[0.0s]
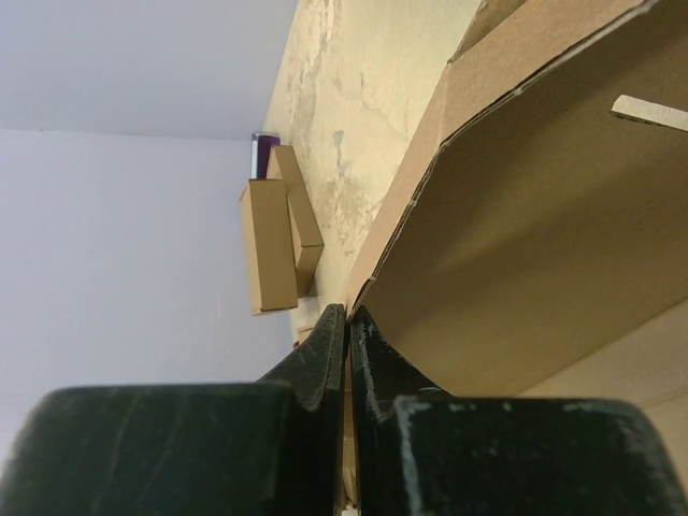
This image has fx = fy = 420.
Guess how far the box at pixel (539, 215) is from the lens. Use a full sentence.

The distance from the camera to the box at pixel (539, 215) is 130mm.

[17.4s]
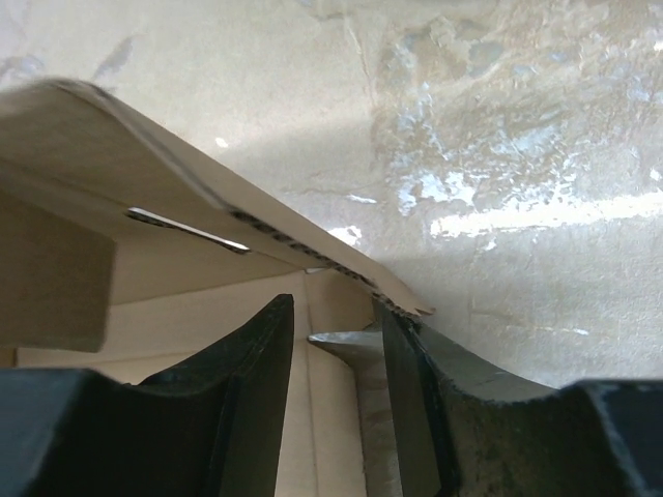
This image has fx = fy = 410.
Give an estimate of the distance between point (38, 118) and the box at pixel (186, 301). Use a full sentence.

The real-world distance between point (38, 118) and the box at pixel (186, 301) is approximately 139mm.

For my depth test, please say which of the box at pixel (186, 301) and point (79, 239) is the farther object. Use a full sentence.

For the box at pixel (186, 301) versus point (79, 239), the deeper object is the box at pixel (186, 301).

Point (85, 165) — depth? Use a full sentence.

Point (85, 165) is at a depth of 77mm.

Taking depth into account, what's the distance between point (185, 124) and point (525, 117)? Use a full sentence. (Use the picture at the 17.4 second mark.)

The vector from point (185, 124) to point (525, 117) has a length of 159mm.

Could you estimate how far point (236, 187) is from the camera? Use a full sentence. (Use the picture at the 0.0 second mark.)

The camera depth at point (236, 187) is 840mm.

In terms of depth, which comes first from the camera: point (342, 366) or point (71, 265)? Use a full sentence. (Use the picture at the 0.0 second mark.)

Between point (71, 265) and point (342, 366), the nearer to the camera turns out to be point (342, 366).

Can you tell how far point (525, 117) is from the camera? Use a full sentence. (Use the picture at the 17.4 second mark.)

The camera's distance to point (525, 117) comes out to 150mm.

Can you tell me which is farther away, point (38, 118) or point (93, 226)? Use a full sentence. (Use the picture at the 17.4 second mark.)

Seen from the camera, of point (38, 118) and point (93, 226) the further one is point (93, 226).

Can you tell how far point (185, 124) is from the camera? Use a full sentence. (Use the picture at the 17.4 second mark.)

The z-distance from the camera to point (185, 124) is 206mm.

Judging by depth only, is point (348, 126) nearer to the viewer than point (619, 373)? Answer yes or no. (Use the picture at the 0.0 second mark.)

no

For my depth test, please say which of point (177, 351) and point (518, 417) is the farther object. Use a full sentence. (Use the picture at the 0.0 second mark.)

Of the two, point (177, 351) and point (518, 417), the farther is point (177, 351).

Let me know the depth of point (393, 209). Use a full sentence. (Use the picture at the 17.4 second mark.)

Point (393, 209) has a depth from the camera of 166mm.

